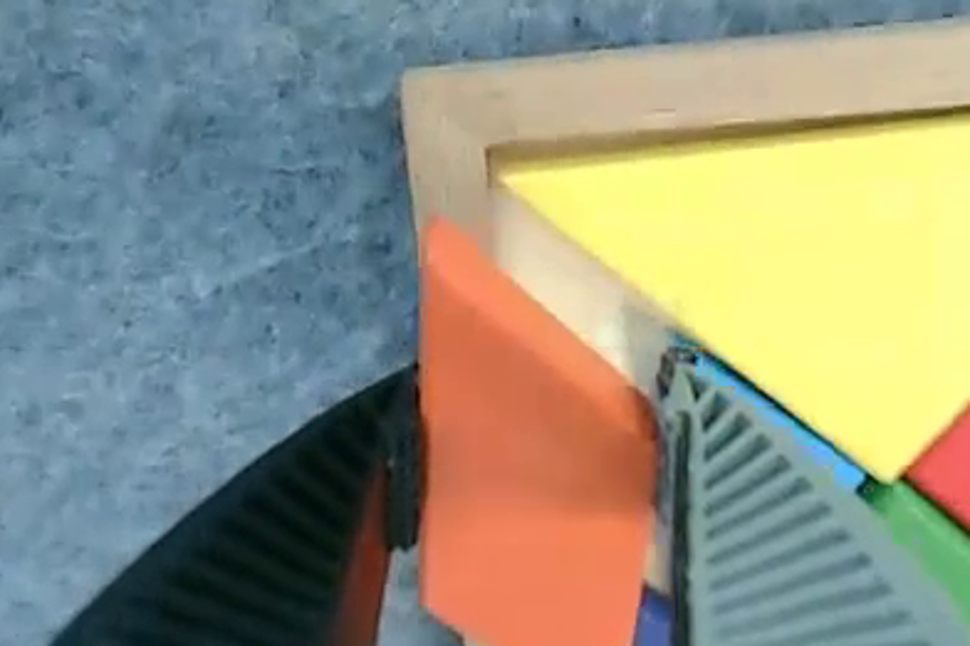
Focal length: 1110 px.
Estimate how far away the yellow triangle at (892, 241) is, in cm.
15.3
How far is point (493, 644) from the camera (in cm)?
14.6
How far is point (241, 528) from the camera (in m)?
0.10
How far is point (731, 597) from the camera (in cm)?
9.0
